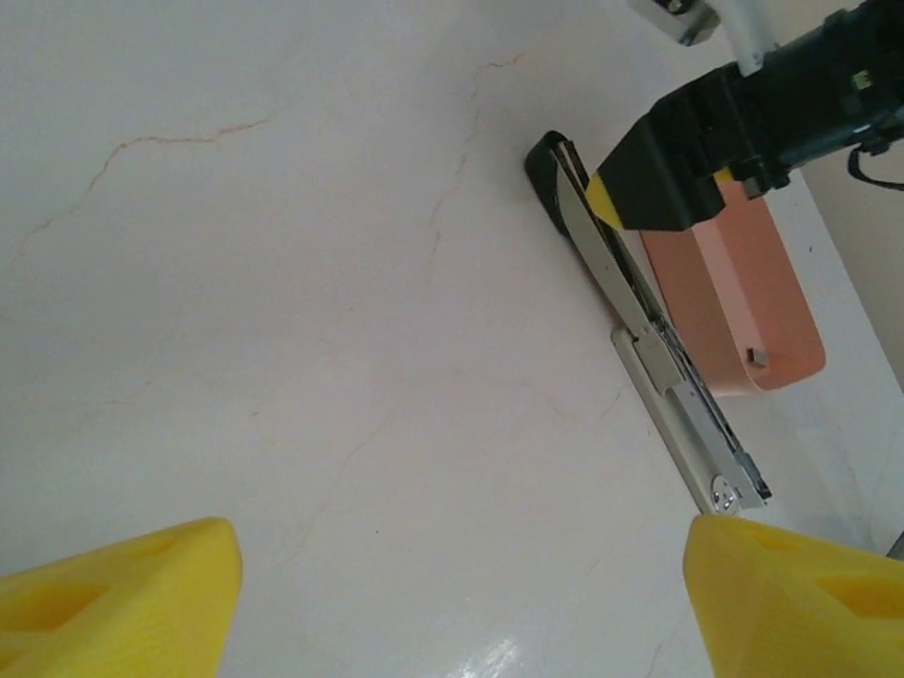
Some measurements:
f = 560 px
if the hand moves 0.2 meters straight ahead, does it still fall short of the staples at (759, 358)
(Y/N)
Y.
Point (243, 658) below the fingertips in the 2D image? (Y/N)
Y.
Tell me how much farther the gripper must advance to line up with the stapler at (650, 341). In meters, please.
0.249 meters.
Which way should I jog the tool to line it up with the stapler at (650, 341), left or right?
Right.
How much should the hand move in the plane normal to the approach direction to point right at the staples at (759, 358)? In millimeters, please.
Right: 253 millimeters / down: 143 millimeters.
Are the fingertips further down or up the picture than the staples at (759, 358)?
Down.
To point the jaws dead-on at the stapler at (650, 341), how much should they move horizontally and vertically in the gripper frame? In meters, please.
Right: 0.122 meters / down: 0.082 meters.
